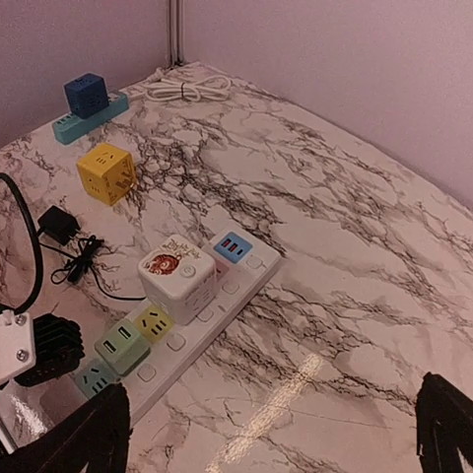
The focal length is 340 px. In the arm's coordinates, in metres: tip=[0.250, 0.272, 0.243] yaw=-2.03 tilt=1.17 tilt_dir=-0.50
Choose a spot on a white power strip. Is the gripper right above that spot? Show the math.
White power strip: pixel (242, 278)
Where the gripper would land: (241, 454)
Error right in the image ~ -0.004 m
Error up in the image ~ 0.180 m
Image right, in the arm's axes = (cos(yaw), sin(yaw)) = (cos(-2.03), sin(-2.03)) = (-0.443, -0.896)
Image up, in the arm's axes = (-sin(yaw), cos(yaw)) = (0.896, -0.443)
Move = error right * image right + error up * image up = -0.004 * (-0.443, -0.896) + 0.180 * (0.896, -0.443) = (0.163, -0.076) m
Goal = tip + move = (0.250, 0.272) + (0.163, -0.076) = (0.413, 0.196) m
Distance to move = sqrt(0.163**2 + (-0.076)**2) = 0.180 m
Lined up (within 0.02 m)? 0.180 >= 0.02, so no
